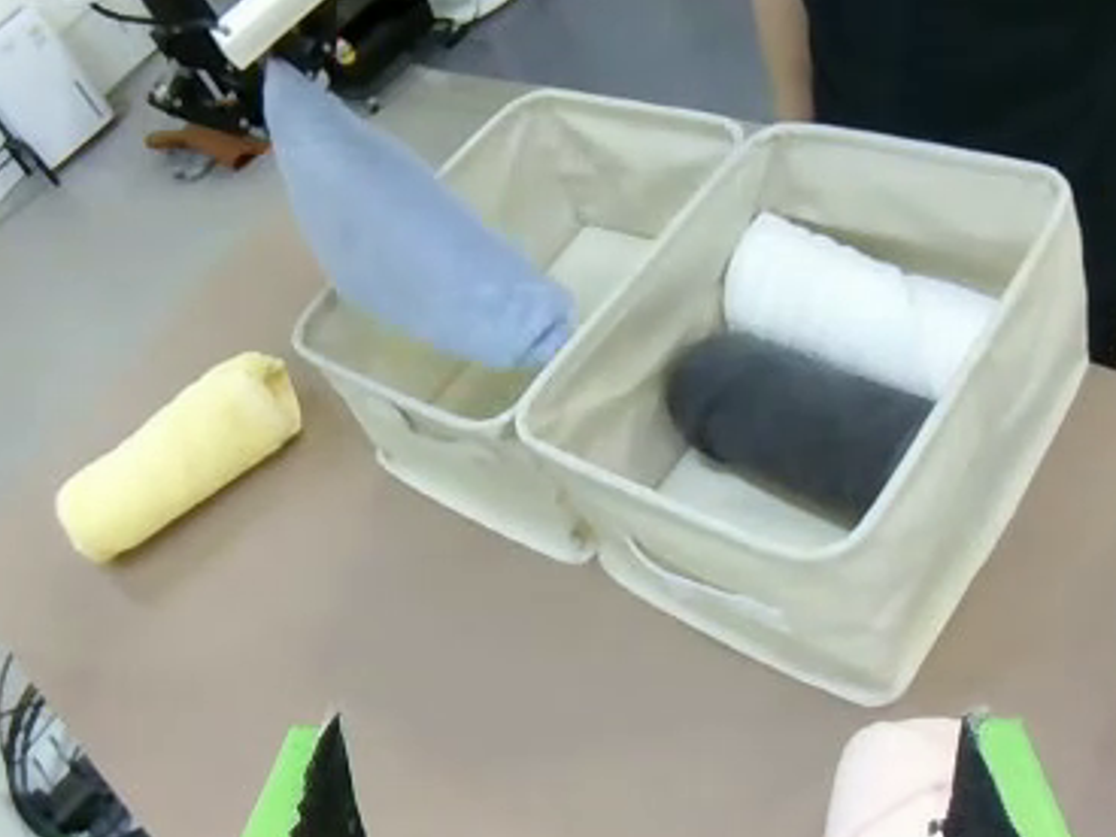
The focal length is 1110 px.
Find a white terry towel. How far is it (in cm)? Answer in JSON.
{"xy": [799, 286], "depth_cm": 67.5}
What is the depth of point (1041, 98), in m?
0.714
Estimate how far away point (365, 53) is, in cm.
299.7
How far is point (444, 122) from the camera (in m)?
2.849
